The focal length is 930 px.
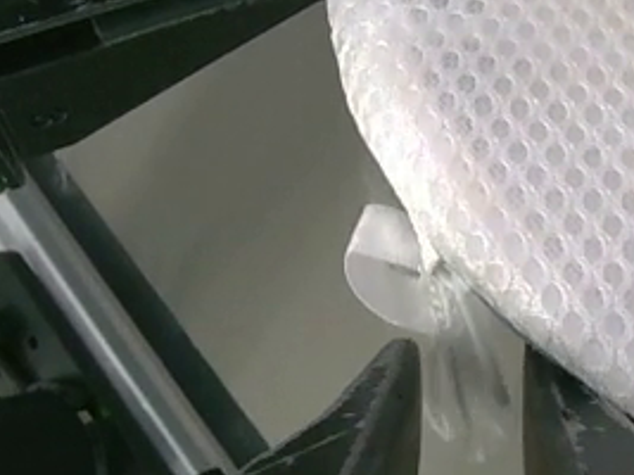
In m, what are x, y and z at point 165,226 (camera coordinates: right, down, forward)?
(-0.060, -0.004, 0.401)

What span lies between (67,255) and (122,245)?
3.6 cm

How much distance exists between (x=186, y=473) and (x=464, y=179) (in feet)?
0.982

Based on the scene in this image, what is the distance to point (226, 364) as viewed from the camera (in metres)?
0.381

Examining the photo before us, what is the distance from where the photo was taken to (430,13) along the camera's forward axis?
13.5cm

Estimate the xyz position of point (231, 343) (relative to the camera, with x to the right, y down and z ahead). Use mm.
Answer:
(-32, 42, 379)

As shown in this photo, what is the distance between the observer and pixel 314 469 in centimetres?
9.3

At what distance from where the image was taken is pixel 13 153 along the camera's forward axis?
0.158m

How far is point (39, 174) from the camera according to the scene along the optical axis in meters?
0.458

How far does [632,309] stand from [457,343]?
2.8 centimetres

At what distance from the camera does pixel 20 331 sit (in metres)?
0.454

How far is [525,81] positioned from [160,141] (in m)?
0.285

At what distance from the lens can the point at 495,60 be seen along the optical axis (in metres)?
0.132

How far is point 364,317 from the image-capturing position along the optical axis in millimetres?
334

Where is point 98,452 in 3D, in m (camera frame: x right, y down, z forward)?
(-0.089, 0.090, 0.414)

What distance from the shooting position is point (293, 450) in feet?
0.325
